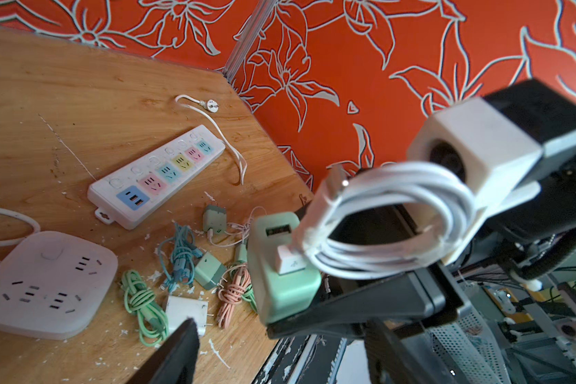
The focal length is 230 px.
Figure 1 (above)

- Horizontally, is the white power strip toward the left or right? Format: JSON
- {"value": "left"}
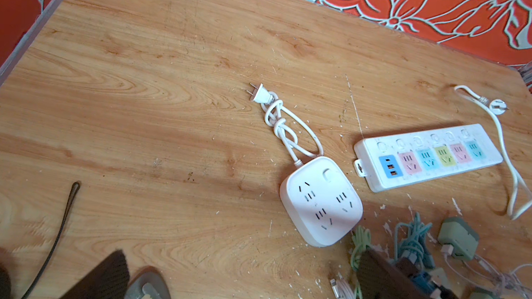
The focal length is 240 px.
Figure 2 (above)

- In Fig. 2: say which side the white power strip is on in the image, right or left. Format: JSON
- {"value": "right"}
